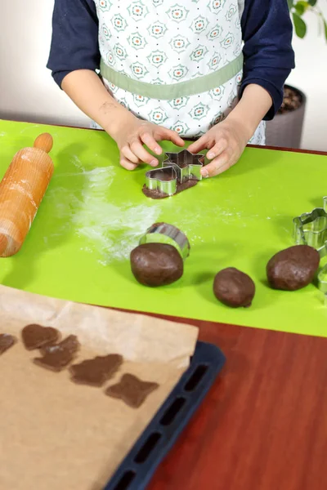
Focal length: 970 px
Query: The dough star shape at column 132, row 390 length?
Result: 2.2 inches
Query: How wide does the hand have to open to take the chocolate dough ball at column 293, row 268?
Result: 2.8 inches
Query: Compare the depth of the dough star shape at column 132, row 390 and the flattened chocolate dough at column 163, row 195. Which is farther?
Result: the flattened chocolate dough
